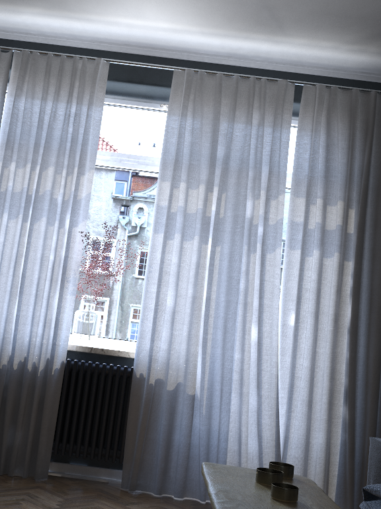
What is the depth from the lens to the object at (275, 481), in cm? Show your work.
Opposite edges: (256, 475), (293, 475)
True size parallel to the image plane: about 9.9 cm
Size in the image = 293 - 256 = 37 px
Focal length: about 590 px
Depth = focal length * true size / size in the image = 590 * 9.9 / 37 = 157.9 cm
